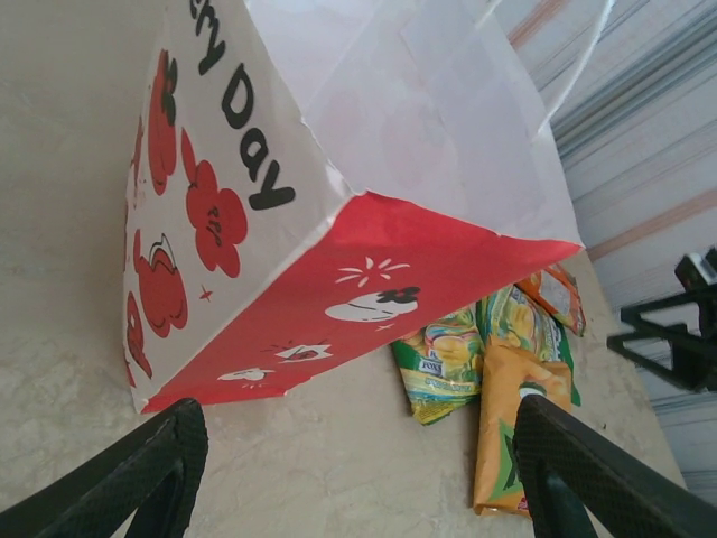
- Kindly provide the distance between the spot at <484, 212> and the spot at <201, 327>. In mm, please.
- roughly 146 millimeters
- From the viewpoint of this shot, is the spot at <484, 212> under 290 millimeters away? Yes or no?
- yes
- Between the spot at <201, 327> and the spot at <456, 512>, which is at greater depth?
- the spot at <456, 512>
- how far away is the spot at <343, 391> from the spot at <583, 457>
In mm, please.
- roughly 331 millimeters
- Depth to the spot at <343, 391>, please. In mm, please.
- roughly 388 millimeters
- What is the Euclidean distance between the spot at <528, 299> and the spot at <117, 135>, in mm?
- roughly 505 millimeters
- At what distance from the camera does the spot at <117, 135> appear, in mm?
- roughly 367 millimeters
- What depth does the camera see the spot at <528, 299> at, in mm?
- roughly 578 millimeters
